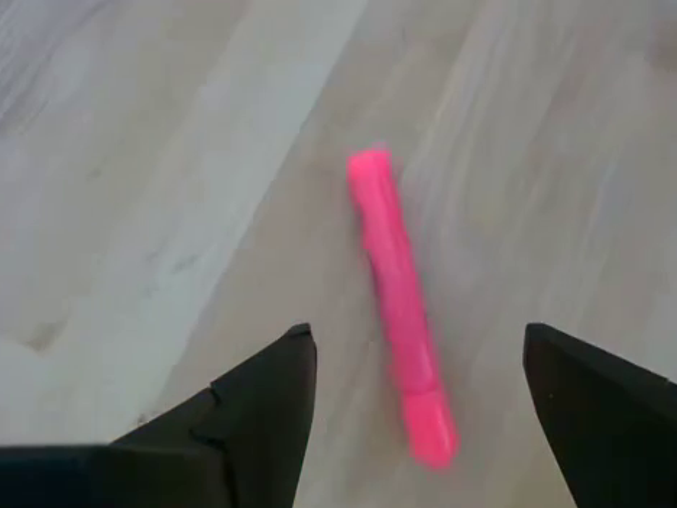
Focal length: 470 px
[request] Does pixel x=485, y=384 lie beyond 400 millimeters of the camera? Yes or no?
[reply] no
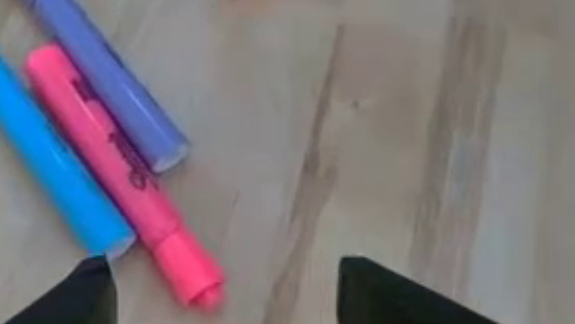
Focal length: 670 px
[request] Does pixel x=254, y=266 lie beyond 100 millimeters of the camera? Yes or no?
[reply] yes
